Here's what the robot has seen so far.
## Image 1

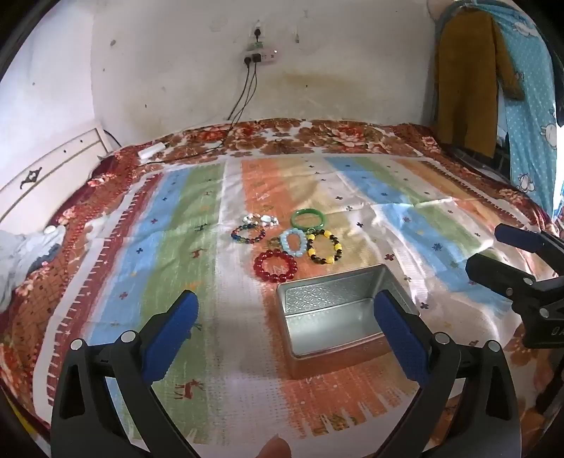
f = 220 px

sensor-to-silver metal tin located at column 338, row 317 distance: 10.4 inches.
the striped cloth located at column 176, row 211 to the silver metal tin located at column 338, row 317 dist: 17.0 inches.
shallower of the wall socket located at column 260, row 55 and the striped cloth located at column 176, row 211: The striped cloth.
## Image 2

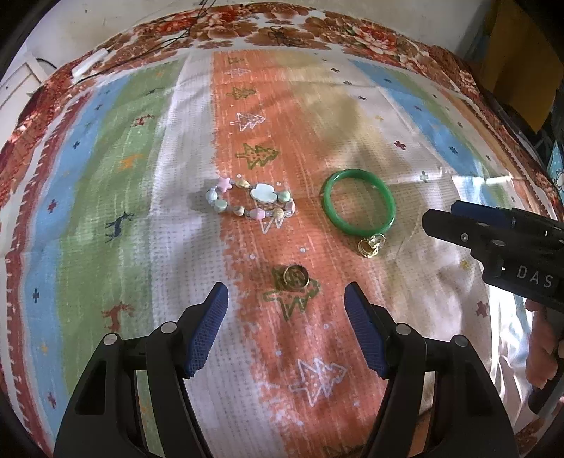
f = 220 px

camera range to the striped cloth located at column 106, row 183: 6.5 inches.
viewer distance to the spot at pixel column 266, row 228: 6.7 inches.
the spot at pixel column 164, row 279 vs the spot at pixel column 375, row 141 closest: The spot at pixel column 164, row 279.
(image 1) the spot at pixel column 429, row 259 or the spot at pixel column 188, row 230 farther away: The spot at pixel column 188, row 230.
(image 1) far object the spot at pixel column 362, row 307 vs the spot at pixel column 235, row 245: The spot at pixel column 235, row 245.
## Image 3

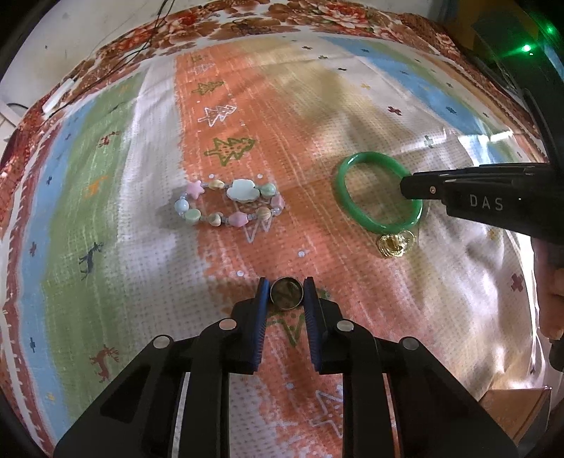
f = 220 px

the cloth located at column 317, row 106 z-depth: 7.6 inches.
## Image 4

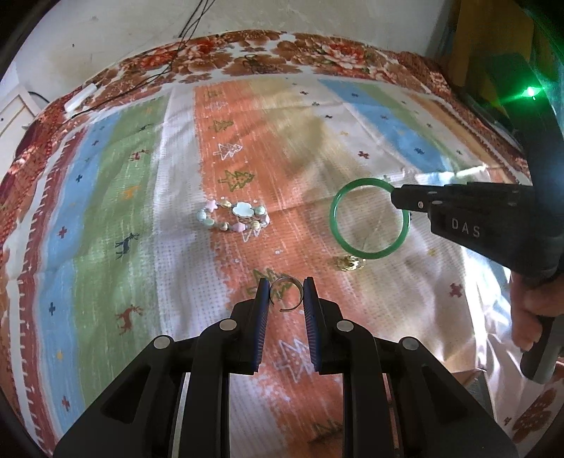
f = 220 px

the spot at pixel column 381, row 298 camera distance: 7.4 inches.
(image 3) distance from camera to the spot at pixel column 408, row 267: 5.0 inches.
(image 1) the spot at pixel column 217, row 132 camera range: 37.8 inches.
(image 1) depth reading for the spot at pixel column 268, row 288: 12.2 inches.
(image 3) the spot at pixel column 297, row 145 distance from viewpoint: 6.6 inches.
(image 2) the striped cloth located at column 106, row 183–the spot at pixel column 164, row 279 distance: 5.3 inches.
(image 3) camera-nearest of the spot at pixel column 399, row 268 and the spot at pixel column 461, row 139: The spot at pixel column 399, row 268.
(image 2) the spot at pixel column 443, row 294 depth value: 6.4 inches.
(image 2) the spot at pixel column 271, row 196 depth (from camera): 7.2 inches.
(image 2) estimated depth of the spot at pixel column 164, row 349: 2.4 inches.
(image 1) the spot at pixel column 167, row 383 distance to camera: 6.8 inches.
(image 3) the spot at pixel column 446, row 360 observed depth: 3.8 inches.
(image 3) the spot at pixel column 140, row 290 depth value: 4.4 inches.
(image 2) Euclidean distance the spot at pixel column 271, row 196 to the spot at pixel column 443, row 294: 7.4 inches.
